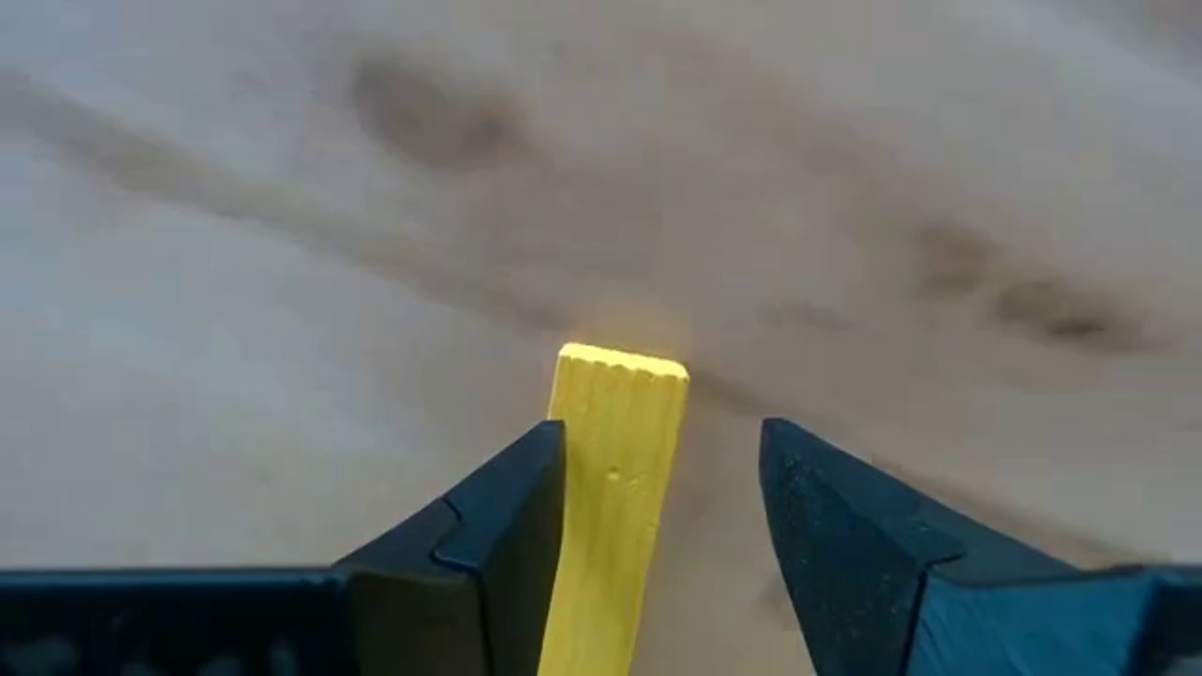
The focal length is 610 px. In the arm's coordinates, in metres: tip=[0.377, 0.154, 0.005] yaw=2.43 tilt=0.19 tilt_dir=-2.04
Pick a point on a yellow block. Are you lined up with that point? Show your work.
Yellow block: pixel (620, 391)
Where the gripper would land: (671, 442)
Offset right in the picture ≈ -0.009 m
Offset up in the picture ≈ 0.009 m
Picture right, in the arm's axes = (cos(yaw), sin(yaw)) = (cos(2.43), sin(2.43)) = (-0.757, 0.653)
Picture up, in the arm's axes = (-sin(yaw), cos(yaw)) = (-0.653, -0.757)
Move = offset right · picture right + offset up · picture up = -0.009 · (-0.757, 0.653) + 0.009 · (-0.653, -0.757) = (0.001, -0.013) m
New position = tip + move = (0.377, 0.154) + (0.001, -0.013) = (0.378, 0.141) m
Length of the move = √(0.001² + (-0.013)²) = 0.013 m
Lined up (within 0.02 m)? 0.013 < 0.02, so yes
